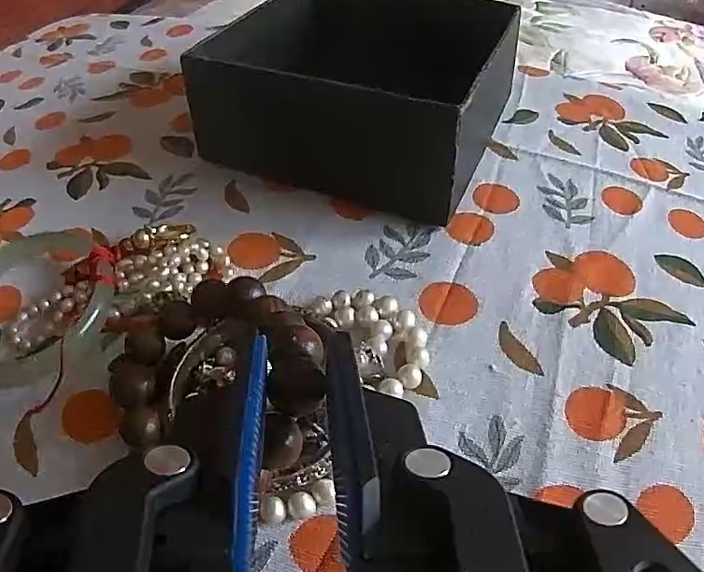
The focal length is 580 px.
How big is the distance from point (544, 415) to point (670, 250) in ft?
0.350

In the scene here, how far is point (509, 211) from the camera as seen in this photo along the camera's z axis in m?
0.242

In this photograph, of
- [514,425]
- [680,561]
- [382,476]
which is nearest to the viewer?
[680,561]

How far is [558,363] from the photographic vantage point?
0.618ft

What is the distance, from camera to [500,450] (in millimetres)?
167

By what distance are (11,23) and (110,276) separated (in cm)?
95.6

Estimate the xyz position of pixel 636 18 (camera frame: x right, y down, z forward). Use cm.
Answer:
(65.3, -56.8, 107.4)

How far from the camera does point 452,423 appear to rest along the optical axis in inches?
6.87

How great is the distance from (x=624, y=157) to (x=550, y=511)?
0.796 ft

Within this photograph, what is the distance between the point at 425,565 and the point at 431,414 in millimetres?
106

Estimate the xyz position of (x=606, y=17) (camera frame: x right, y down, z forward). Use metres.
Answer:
(0.580, -0.569, 1.086)

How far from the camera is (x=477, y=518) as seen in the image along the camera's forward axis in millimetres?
71

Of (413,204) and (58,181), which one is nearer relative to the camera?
(413,204)

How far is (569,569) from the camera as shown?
0.070 m

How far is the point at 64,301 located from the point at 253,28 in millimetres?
165

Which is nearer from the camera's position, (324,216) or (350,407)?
(350,407)

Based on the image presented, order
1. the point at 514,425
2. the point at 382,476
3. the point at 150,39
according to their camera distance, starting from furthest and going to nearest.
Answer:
1. the point at 150,39
2. the point at 514,425
3. the point at 382,476

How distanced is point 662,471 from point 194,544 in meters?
0.150

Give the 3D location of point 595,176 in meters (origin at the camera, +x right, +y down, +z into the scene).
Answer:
(0.119, -0.050, 0.260)

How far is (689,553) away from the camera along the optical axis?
13.8 cm

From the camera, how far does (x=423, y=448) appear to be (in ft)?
0.275

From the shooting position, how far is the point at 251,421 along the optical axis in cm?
9.3
